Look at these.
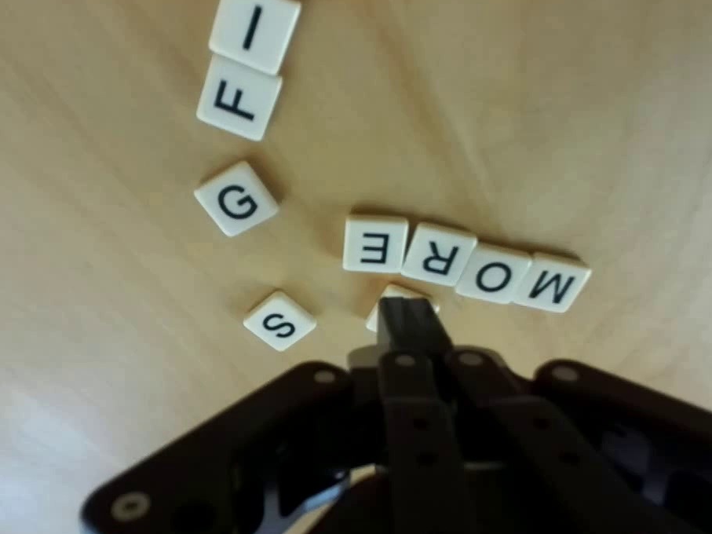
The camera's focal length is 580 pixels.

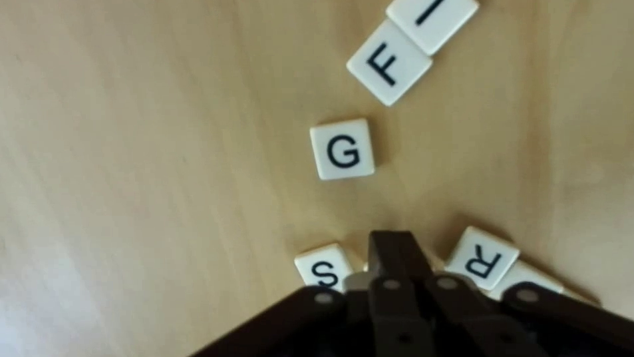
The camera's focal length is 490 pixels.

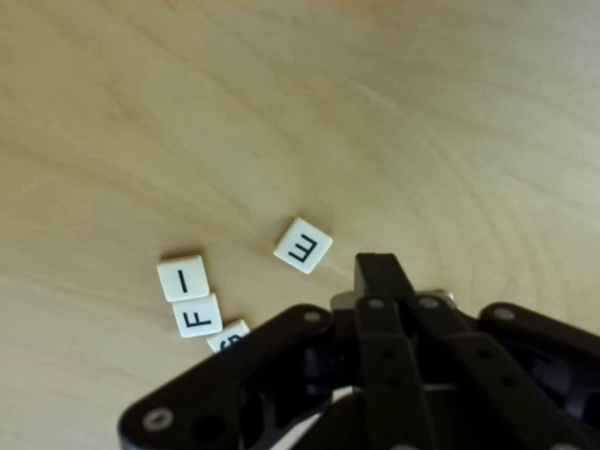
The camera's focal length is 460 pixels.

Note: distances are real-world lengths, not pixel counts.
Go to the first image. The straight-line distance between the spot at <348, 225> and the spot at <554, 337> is 8.6 cm.
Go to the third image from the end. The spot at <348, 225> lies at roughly 17.3 cm from the camera.
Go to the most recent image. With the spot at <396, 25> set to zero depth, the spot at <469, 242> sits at 3.4 cm.
